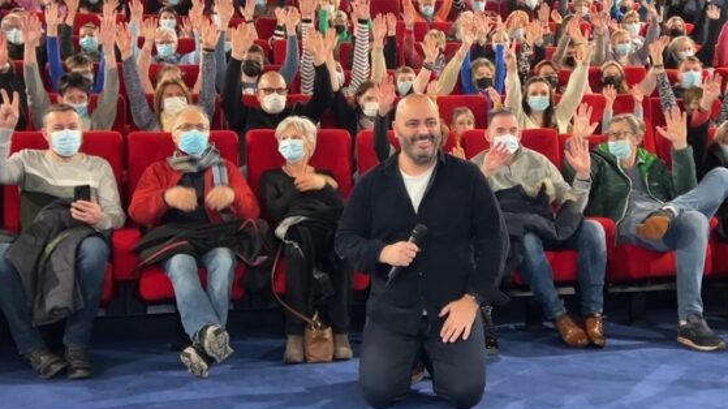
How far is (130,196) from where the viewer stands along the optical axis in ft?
12.3

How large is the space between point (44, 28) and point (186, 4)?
178 cm

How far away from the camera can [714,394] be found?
2.86 meters

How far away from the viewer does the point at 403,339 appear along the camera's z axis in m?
2.79

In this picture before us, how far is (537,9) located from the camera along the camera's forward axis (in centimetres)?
847

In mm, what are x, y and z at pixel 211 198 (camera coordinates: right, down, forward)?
(-540, -22, 3454)

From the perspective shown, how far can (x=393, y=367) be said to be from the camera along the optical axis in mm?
2756

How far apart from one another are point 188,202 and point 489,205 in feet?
3.87

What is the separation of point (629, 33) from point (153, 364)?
185 inches

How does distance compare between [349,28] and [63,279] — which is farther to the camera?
[349,28]

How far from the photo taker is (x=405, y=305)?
280 centimetres

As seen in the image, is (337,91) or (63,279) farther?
(337,91)

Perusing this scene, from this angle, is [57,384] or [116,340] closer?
[57,384]

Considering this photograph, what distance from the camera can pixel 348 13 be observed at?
7.67m

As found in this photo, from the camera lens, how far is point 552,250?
371 cm

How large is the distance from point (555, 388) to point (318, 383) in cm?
73

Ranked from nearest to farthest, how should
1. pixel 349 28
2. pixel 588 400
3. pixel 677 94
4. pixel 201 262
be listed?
pixel 588 400
pixel 201 262
pixel 677 94
pixel 349 28

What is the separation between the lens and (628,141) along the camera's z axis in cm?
385

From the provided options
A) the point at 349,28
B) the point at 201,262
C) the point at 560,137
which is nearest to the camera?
the point at 201,262

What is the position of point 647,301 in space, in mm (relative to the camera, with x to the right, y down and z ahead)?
(1241, 423, 4228)

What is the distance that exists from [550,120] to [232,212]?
5.85 feet

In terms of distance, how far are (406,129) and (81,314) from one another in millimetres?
1331

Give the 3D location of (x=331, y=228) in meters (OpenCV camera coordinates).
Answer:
(-0.12, 0.08, 3.46)
